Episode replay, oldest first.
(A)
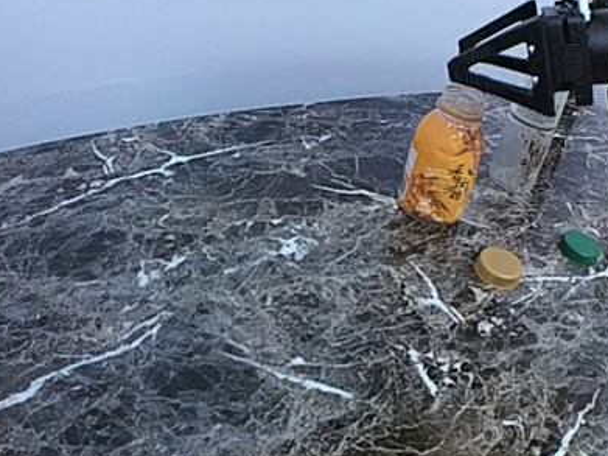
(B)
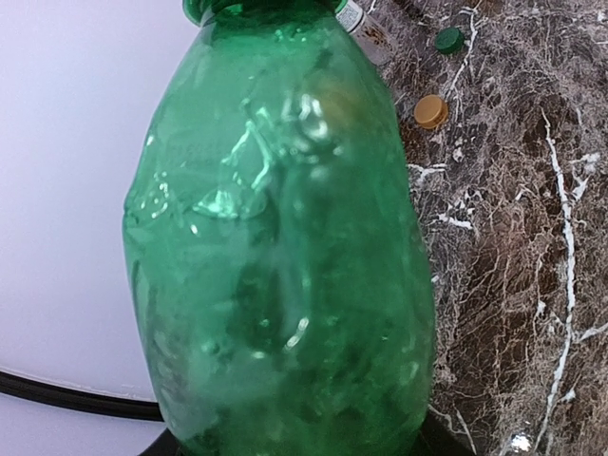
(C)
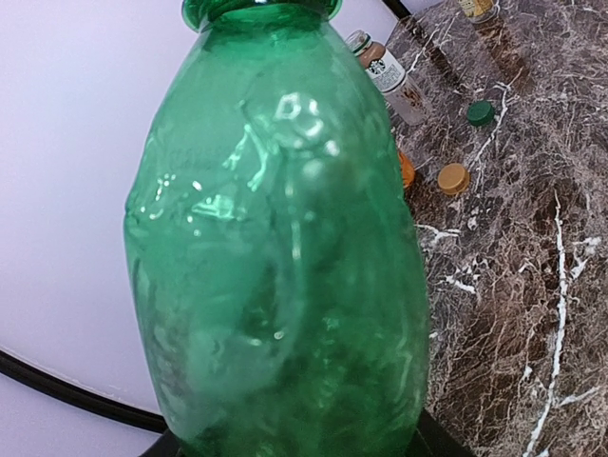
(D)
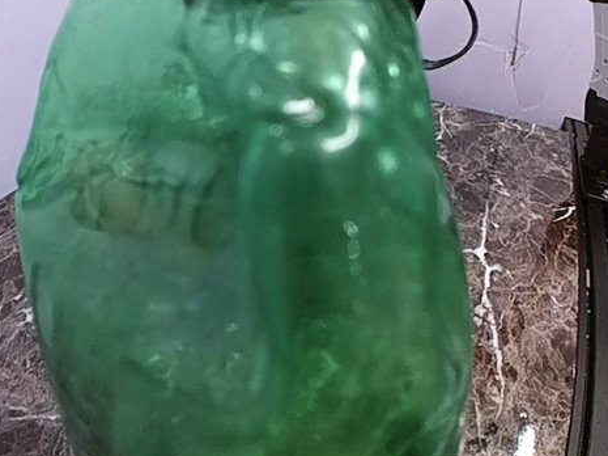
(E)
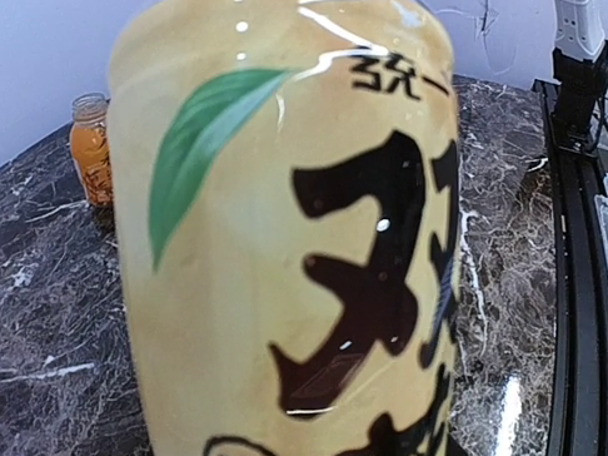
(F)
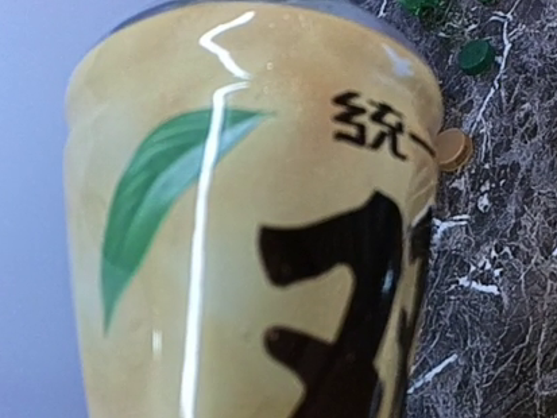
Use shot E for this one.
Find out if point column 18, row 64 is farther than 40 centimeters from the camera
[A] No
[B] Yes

[B] Yes

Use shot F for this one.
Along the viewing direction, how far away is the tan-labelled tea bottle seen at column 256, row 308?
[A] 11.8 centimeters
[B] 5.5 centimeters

[B] 5.5 centimeters

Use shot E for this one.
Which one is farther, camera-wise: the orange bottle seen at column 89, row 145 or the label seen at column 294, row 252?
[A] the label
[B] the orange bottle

[B] the orange bottle

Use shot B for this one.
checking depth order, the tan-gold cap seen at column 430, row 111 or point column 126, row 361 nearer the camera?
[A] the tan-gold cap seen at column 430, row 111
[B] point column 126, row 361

[A] the tan-gold cap seen at column 430, row 111

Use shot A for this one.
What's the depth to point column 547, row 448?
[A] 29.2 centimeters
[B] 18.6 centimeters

[A] 29.2 centimeters

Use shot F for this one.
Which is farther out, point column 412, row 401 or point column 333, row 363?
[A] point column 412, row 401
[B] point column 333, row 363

[A] point column 412, row 401

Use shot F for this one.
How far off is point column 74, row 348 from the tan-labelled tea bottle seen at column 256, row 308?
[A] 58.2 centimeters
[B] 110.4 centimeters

[A] 58.2 centimeters

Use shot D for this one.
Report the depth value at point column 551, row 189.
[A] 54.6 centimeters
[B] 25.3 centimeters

[A] 54.6 centimeters

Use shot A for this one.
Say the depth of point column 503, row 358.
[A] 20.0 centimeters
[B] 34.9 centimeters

[B] 34.9 centimeters

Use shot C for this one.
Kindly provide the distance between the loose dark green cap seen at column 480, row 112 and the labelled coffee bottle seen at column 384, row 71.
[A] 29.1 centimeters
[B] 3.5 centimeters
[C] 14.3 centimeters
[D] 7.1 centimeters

[C] 14.3 centimeters

